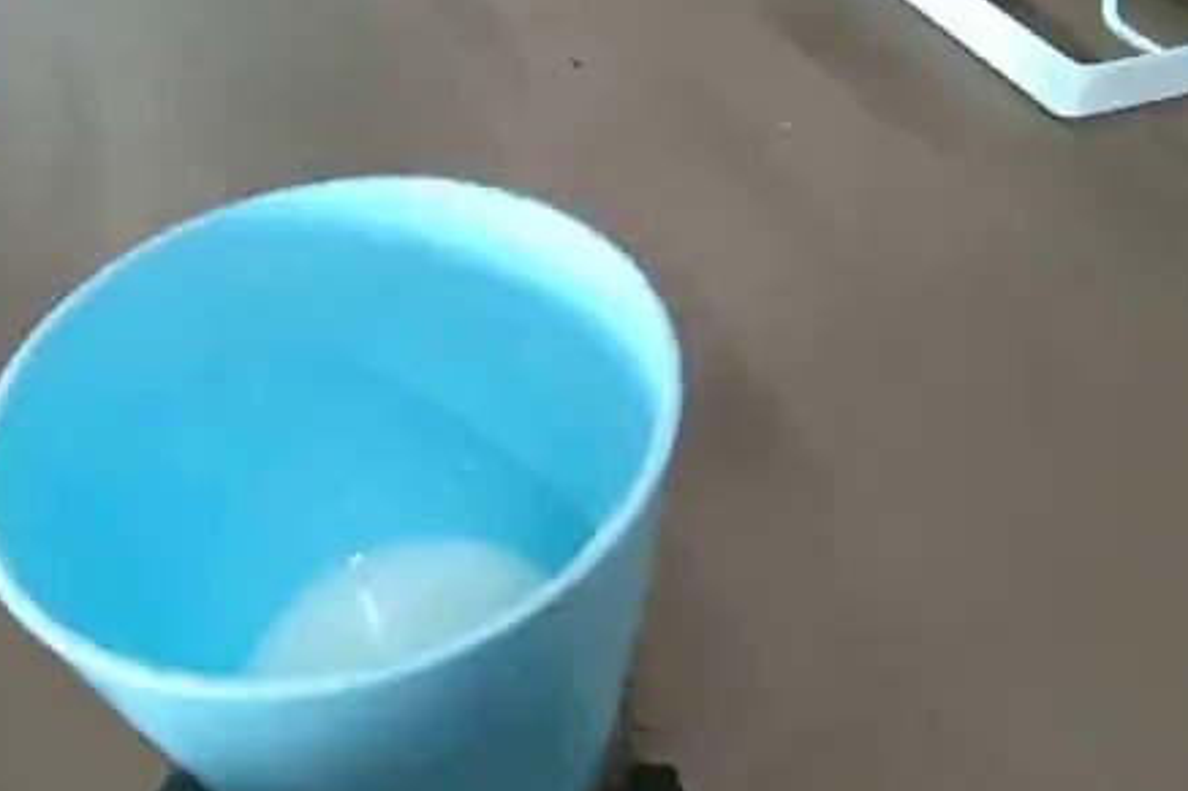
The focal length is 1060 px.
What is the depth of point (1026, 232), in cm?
24.9
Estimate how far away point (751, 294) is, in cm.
24.4
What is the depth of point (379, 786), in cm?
10.5
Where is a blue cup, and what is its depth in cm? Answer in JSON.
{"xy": [341, 509], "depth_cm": 16.6}
